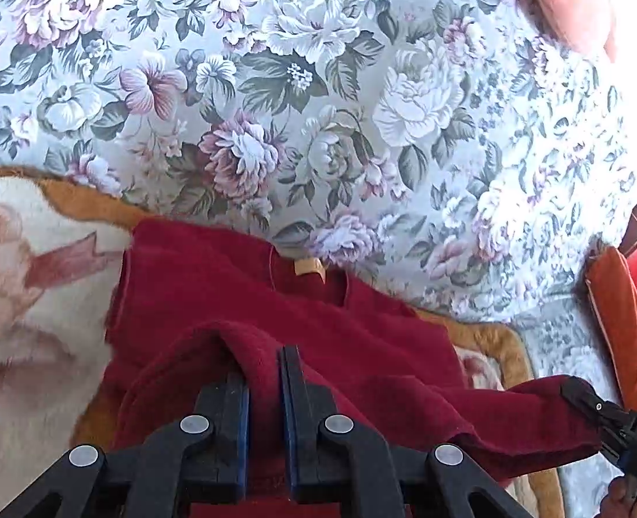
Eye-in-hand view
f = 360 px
<question>Checking: how far is pixel (253, 201) from my camera right now, in m? Roughly is fine. Answer in a sentence.</question>
<answer>The z-distance from the camera to pixel (253, 201) is 0.36 m.</answer>
<question>Checking: how far is pixel (269, 456) from my camera right now, in m? Roughly is fine. Answer in a sentence.</question>
<answer>The z-distance from the camera to pixel (269, 456) is 0.09 m.</answer>
<question>Checking: how far is pixel (103, 245) from my camera right now, in m? Roughly is fine. Answer in a sentence.</question>
<answer>The z-distance from the camera to pixel (103, 245) is 0.28 m.</answer>
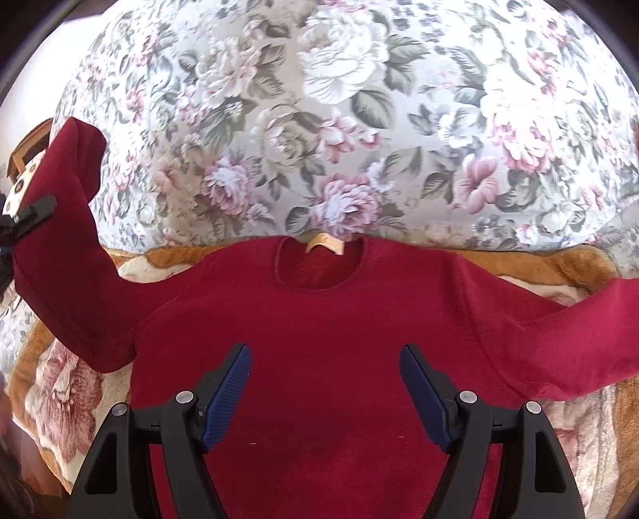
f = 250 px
<question>Checking: how far is pixel (530, 256) from my camera right now, in m? Roughly is fine. Answer in a sentence.</question>
<answer>The z-distance from the camera to pixel (530, 256) is 0.23 m.</answer>
<question>Checking: how far is pixel (342, 106) from my camera right now, in m? Roughly is fine. Answer in a sentence.</question>
<answer>The z-distance from the camera to pixel (342, 106) is 0.21 m.</answer>
<question>Checking: how far is pixel (476, 203) from my camera right now, in m? Roughly is fine. Answer in a sentence.</question>
<answer>The z-distance from the camera to pixel (476, 203) is 0.23 m.</answer>
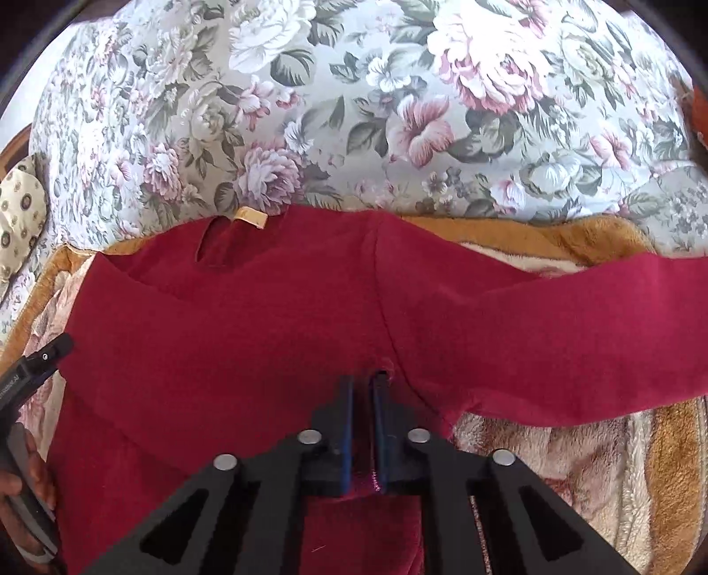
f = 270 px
<question>Checking: how far is pixel (297, 193) from my camera right now, in m? Roughly is fine. Answer in a sentence.</question>
<answer>The z-distance from the camera to pixel (297, 193) is 0.25 m.</answer>
<question>Checking: how far is pixel (346, 395) from my camera right now, in m? Roughly is fine. Answer in a sentence.</question>
<answer>The z-distance from the camera to pixel (346, 395) is 0.10 m.</answer>
<question>Checking: how far is pixel (509, 202) from my camera right now, in m? Roughly is fine. Answer in a sentence.</question>
<answer>The z-distance from the camera to pixel (509, 202) is 0.21 m.</answer>
